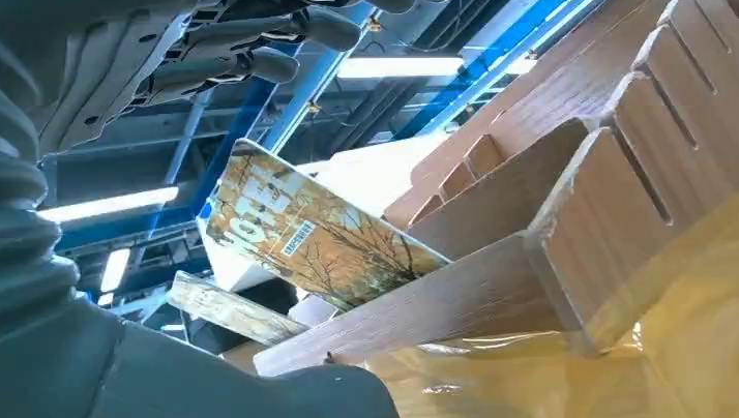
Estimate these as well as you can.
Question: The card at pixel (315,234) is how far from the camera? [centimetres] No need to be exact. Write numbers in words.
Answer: ten centimetres

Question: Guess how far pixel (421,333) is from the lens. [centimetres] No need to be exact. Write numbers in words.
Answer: nine centimetres

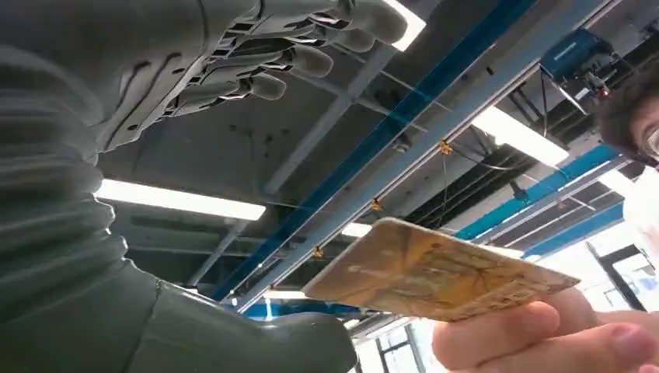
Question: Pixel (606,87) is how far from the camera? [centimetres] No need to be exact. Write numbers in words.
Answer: one hundred forty-six centimetres

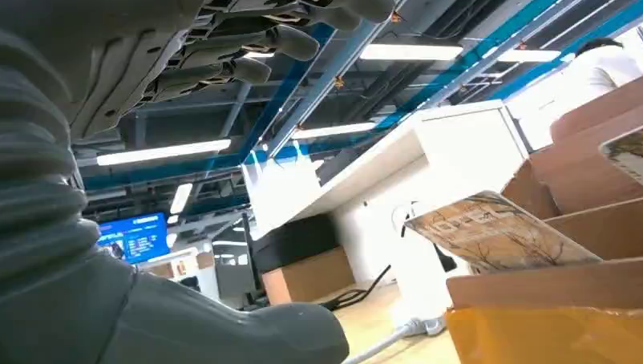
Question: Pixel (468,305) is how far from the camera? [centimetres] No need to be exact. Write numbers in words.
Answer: seventeen centimetres

